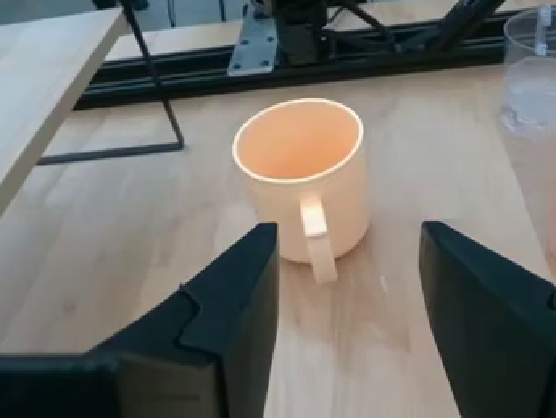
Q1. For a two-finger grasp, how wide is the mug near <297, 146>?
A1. ~77 mm

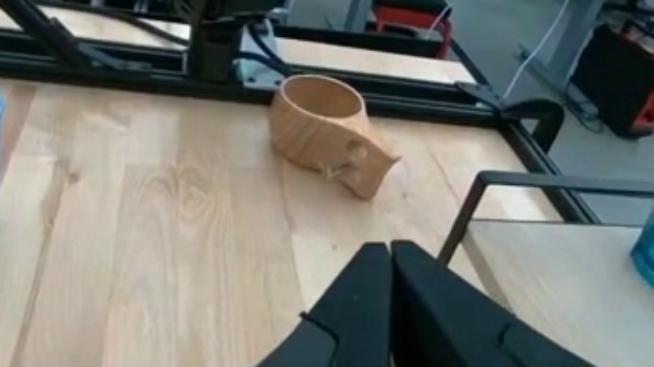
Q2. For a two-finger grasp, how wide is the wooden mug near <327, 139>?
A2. ~92 mm

